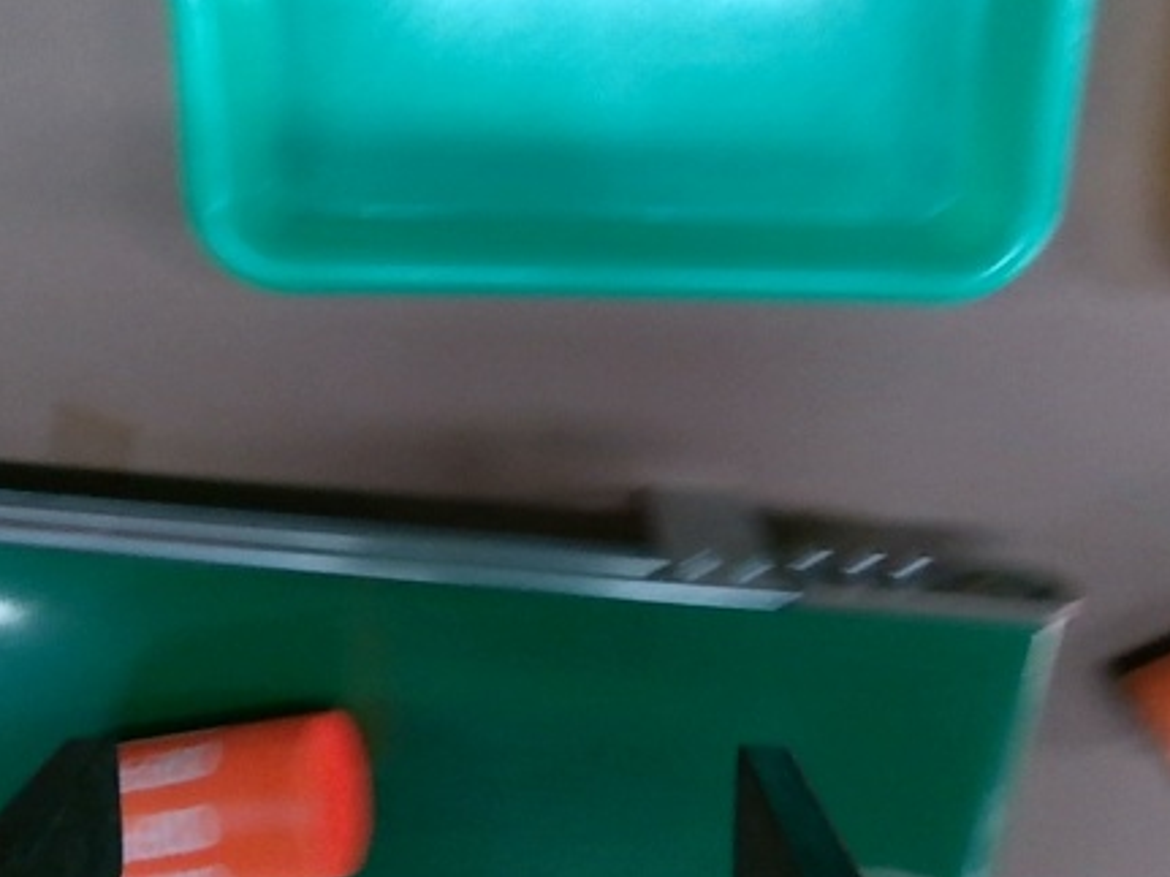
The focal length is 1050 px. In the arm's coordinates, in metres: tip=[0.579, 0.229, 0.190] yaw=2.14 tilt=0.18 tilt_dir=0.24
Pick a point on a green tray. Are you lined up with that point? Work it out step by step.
Green tray: at (647, 12)
Where the gripper would land: (502, 406)
Error right in the picture ≈ 0.044 m
Error up in the picture ≈ 0.123 m
Picture right, in the arm's axes = (cos(yaw), sin(yaw)) = (cos(2.14), sin(2.14)) = (-0.539, 0.842)
Picture up, in the arm's axes = (-sin(yaw), cos(yaw)) = (-0.842, -0.539)
Move = error right × picture right + error up × picture up = 0.044 × (-0.539, 0.842) + 0.123 × (-0.842, -0.539) = (-0.127, -0.029) m
New position = tip + move = (0.579, 0.229) + (-0.127, -0.029) = (0.452, 0.200) m
Distance to move = √((-0.127)² + (-0.029)²) = 0.130 m
Lined up (within 0.02 m)? 0.130 ≥ 0.02, so no
